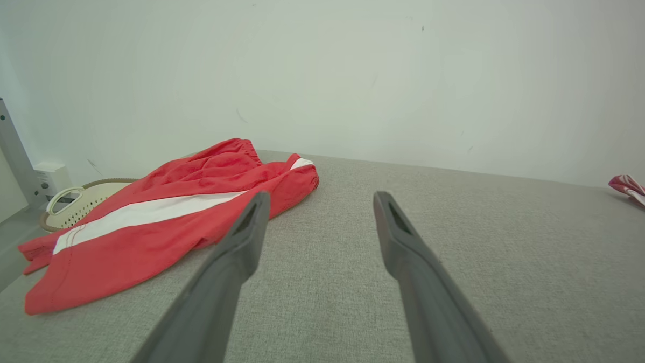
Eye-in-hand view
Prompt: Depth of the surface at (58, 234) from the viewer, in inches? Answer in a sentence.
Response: The distance between the lens and the surface at (58, 234) is 9.8 inches.

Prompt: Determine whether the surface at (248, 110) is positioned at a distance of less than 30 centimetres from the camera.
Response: no

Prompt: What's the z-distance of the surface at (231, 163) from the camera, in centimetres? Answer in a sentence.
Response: Looking through the camera, the surface at (231, 163) is about 35.8 centimetres away.

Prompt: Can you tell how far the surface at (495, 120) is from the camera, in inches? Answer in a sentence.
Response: From the lens, the surface at (495, 120) is about 23.4 inches away.

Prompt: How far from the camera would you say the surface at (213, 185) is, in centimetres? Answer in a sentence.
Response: The surface at (213, 185) sits 29.7 centimetres from the camera.

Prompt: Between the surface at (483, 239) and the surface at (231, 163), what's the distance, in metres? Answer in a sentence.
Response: The Euclidean distance from the surface at (483, 239) to the surface at (231, 163) measures 0.318 metres.

